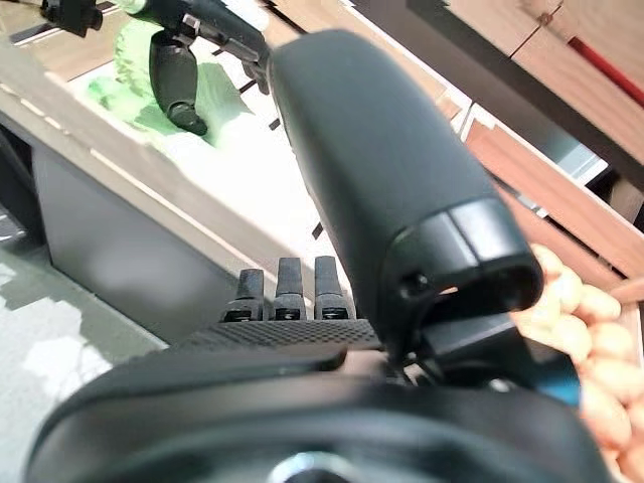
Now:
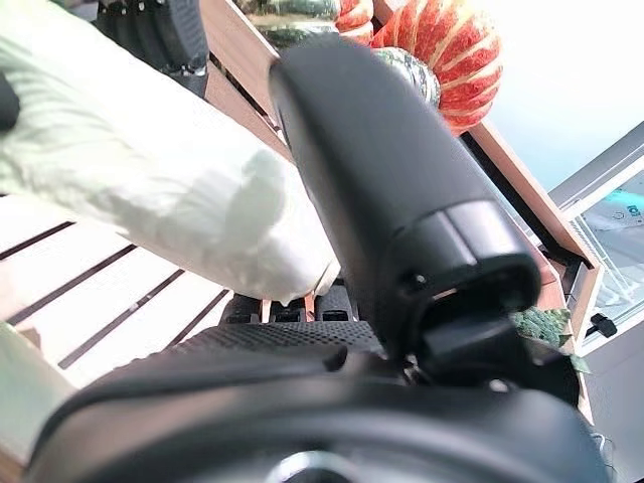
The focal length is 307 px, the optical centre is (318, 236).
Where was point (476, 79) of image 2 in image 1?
out of view
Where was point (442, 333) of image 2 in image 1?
on the gripper
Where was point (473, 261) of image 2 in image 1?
on the gripper
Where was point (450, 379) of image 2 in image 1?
on the gripper
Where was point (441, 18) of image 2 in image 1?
out of view
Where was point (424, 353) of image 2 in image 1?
on the gripper
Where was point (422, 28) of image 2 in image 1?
out of view
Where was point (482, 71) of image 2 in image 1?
out of view
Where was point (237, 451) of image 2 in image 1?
on the gripper
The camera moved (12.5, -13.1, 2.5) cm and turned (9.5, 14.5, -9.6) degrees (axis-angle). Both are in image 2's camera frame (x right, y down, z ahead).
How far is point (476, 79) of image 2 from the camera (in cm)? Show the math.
Same point in image 1: out of view, so can't triangulate
Estimated depth ≈ 45.2 cm
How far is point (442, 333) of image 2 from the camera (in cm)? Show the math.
Same point in image 1: it moves with the camera, so can't triangulate
Estimated depth ≈ 5.9 cm
